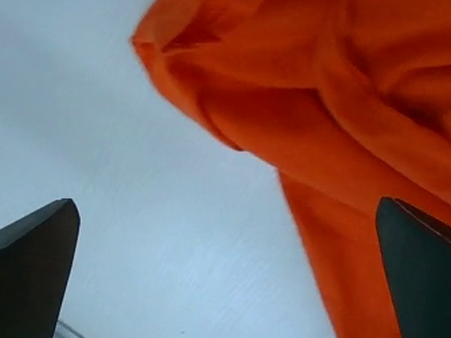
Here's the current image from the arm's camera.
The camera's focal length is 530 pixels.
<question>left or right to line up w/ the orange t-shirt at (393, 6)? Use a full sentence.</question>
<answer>With the gripper as reference, the orange t-shirt at (393, 6) sits to the right.</answer>
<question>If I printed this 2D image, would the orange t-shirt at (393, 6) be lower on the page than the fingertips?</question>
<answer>No.</answer>
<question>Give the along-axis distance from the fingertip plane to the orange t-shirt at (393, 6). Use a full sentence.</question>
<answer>The forward distance from the fingertips along the gripper's pointing direction to the orange t-shirt at (393, 6) is 13 cm.</answer>
